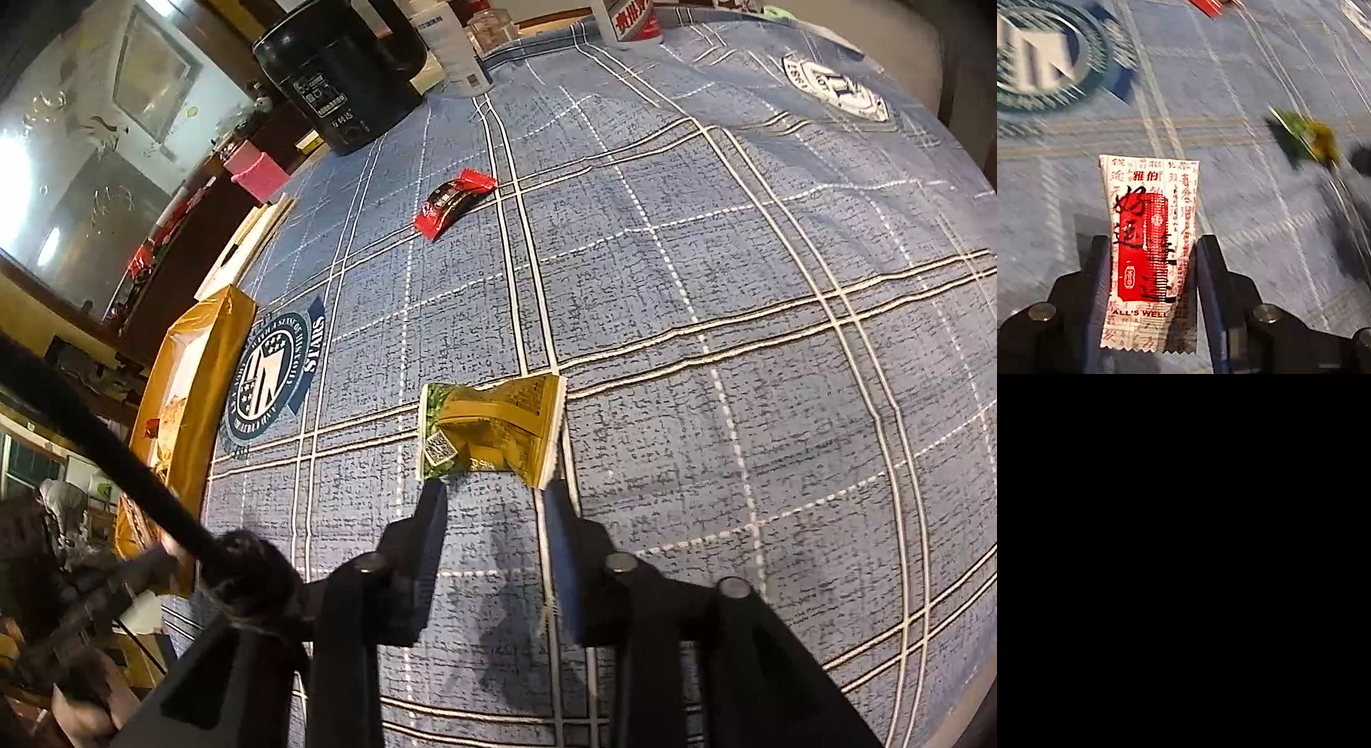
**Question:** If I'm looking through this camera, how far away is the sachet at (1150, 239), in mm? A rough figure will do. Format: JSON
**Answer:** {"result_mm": 118}

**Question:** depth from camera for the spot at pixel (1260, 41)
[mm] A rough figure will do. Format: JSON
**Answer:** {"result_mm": 334}

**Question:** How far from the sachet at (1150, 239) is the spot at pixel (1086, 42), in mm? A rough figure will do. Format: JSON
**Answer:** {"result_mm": 177}

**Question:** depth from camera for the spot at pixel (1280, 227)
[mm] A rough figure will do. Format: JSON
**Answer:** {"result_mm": 238}

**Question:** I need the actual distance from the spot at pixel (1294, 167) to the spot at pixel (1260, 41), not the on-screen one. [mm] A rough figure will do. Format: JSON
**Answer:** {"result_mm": 147}

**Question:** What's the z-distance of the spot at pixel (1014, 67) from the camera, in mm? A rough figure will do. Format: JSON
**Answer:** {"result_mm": 197}

